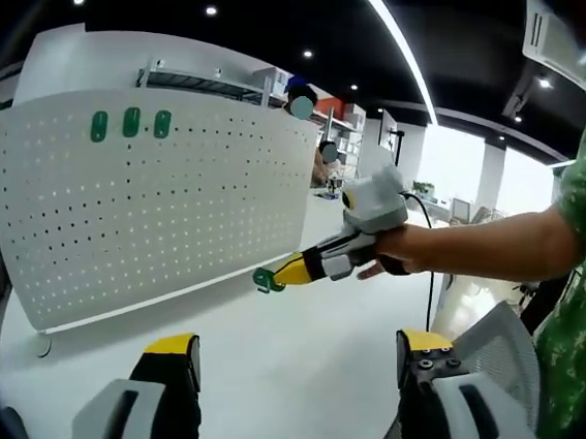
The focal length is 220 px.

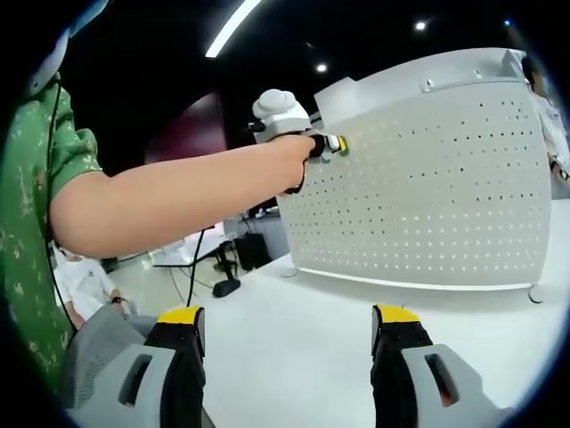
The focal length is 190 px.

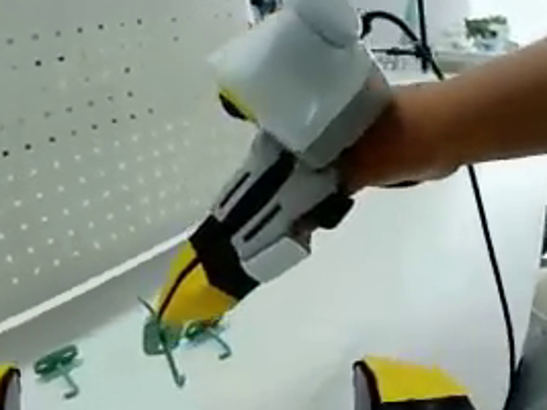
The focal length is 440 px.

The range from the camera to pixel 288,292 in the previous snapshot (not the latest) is 48 centimetres.
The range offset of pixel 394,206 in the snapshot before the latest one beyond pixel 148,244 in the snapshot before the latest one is 18 centimetres.
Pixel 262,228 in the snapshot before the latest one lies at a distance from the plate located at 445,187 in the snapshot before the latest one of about 253 centimetres.
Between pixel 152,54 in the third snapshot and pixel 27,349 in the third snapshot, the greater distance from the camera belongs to pixel 152,54 in the third snapshot.
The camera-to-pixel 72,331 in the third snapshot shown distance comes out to 38 centimetres.
